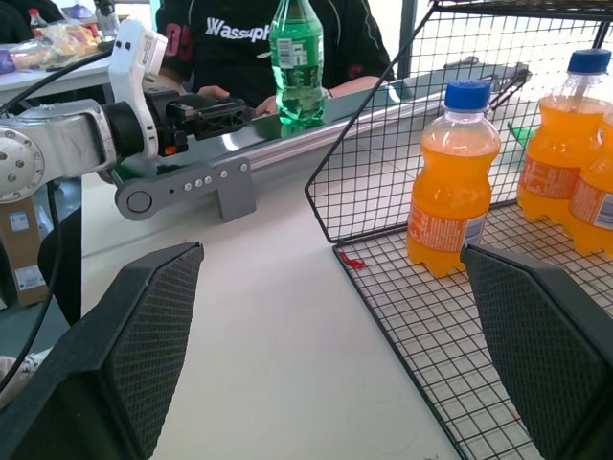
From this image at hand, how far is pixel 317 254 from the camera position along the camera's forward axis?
36.5cm

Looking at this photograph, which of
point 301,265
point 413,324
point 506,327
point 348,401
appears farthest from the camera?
point 301,265

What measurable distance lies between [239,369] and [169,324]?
20.6 cm

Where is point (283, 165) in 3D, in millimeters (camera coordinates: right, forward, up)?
(-28, 535, 89)

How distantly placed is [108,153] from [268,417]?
0.258m

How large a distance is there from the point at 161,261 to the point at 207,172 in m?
0.318

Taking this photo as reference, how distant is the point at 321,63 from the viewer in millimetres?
457

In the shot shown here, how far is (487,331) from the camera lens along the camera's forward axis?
90mm

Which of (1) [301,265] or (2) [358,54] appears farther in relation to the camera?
(2) [358,54]

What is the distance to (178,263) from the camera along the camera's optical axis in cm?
8.5

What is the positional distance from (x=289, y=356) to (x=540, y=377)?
0.720ft

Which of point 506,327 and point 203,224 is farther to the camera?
point 203,224

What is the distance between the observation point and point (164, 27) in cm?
86.1

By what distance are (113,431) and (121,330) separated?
0.017m

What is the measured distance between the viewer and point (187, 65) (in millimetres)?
903

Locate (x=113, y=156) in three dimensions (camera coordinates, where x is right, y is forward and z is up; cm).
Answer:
(-17.2, 33.9, 6.5)

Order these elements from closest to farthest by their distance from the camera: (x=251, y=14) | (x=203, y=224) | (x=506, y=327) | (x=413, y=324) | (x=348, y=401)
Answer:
(x=506, y=327)
(x=348, y=401)
(x=413, y=324)
(x=203, y=224)
(x=251, y=14)

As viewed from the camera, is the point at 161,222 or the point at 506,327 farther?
the point at 161,222

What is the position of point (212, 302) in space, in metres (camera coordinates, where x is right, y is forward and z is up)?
(-0.078, 0.323, -0.063)

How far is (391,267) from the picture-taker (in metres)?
0.341

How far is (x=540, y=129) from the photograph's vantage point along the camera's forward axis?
35.3cm

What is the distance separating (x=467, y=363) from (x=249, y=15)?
2.719 feet

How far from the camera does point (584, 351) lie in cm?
5.9
